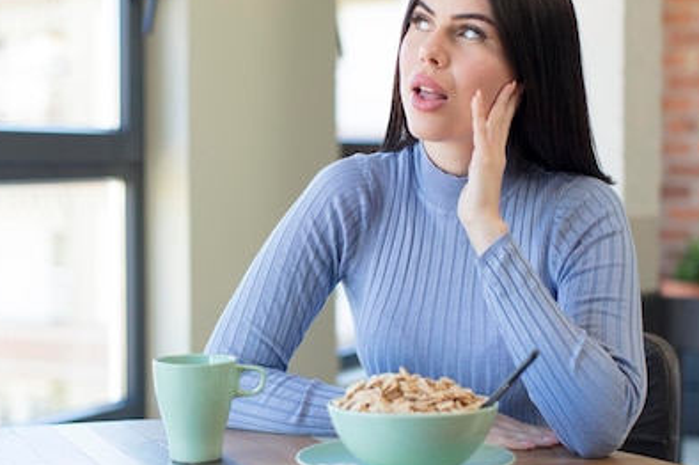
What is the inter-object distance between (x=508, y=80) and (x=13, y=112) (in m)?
1.65

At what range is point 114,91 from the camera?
10.9 feet

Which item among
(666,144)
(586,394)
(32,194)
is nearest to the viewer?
(586,394)

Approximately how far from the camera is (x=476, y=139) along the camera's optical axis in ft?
5.30

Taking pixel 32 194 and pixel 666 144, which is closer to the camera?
pixel 32 194

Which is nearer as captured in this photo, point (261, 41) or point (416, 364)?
point (416, 364)

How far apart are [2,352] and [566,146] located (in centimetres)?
173

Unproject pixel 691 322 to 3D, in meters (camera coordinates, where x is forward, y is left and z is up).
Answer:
(4.54, -1.07, -0.28)

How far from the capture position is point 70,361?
328 centimetres

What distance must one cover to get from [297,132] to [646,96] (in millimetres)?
932

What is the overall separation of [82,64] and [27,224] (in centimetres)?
41

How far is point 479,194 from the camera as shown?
155cm

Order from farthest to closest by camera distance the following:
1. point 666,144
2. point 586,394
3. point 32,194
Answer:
point 666,144 > point 32,194 > point 586,394

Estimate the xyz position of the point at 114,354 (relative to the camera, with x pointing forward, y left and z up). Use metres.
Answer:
(3.41, 0.56, -0.29)

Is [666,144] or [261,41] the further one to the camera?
[666,144]

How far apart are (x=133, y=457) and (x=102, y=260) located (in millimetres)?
2014

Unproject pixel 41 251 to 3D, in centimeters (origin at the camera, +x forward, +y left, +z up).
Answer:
(319, 69, -4)

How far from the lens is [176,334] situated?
11.1ft

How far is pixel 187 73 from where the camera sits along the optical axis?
333cm

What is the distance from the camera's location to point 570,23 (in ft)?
5.68

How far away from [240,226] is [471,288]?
190 centimetres

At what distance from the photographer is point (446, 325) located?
167cm

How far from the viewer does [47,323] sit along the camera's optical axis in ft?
10.6
